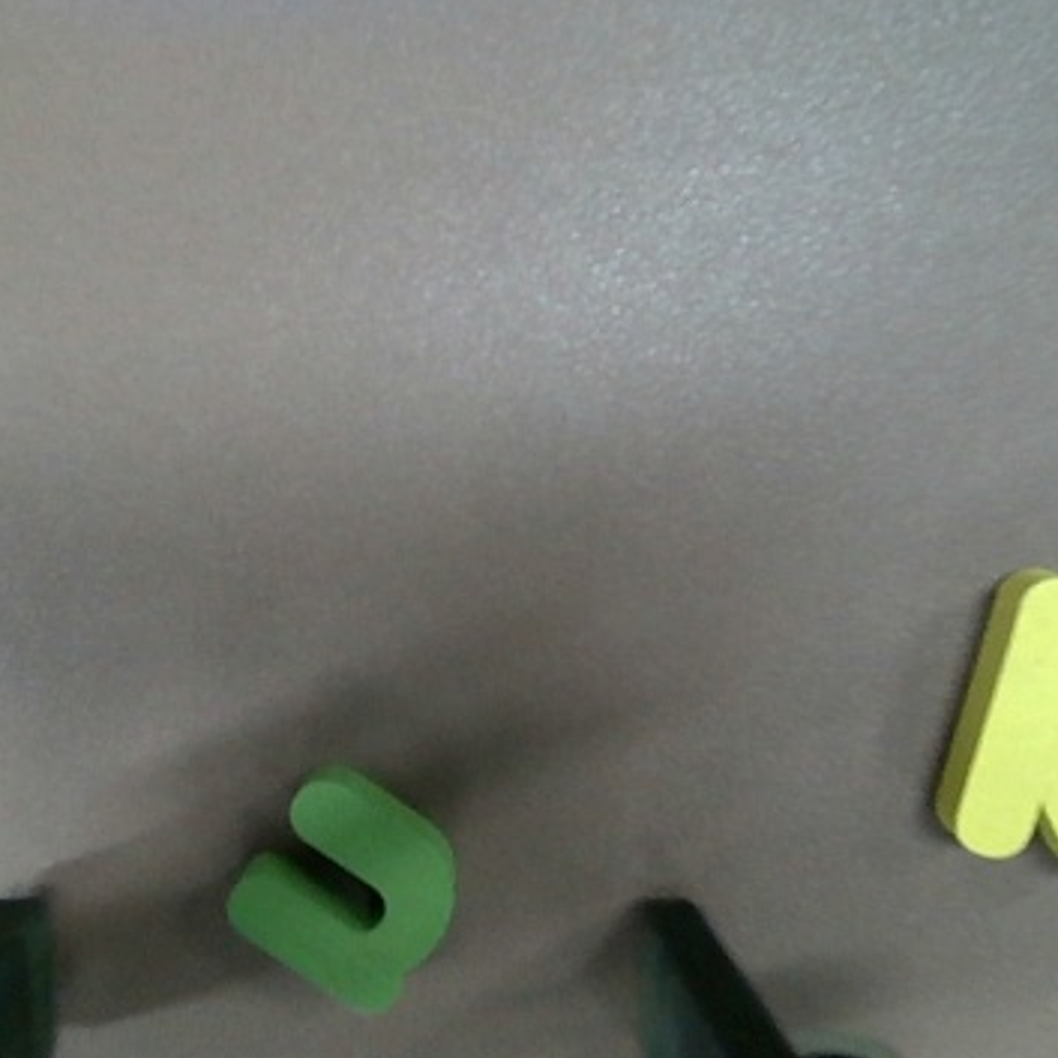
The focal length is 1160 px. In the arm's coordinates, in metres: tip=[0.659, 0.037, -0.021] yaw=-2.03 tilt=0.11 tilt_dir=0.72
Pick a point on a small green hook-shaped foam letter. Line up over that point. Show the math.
Small green hook-shaped foam letter: at (352, 951)
Where the gripper would land: (346, 928)
Error right in the image ≈ 0.004 m
Error up in the image ≈ 0.006 m
Image right, in the arm's axes = (cos(yaw), sin(yaw)) = (cos(-2.03), sin(-2.03)) = (-0.443, -0.896)
Image up, in the arm's axes = (-sin(yaw), cos(yaw)) = (0.896, -0.443)
Move = error right · image right + error up · image up = 0.004 · (-0.443, -0.896) + 0.006 · (0.896, -0.443) = (0.004, -0.006) m
Goal = tip + move = (0.659, 0.037) + (0.004, -0.006) = (0.663, 0.031) m
Length of the move = √(0.004² + (-0.006)²) = 0.007 m
Already lined up (within 0.02 m)? 0.007 < 0.02, so yes
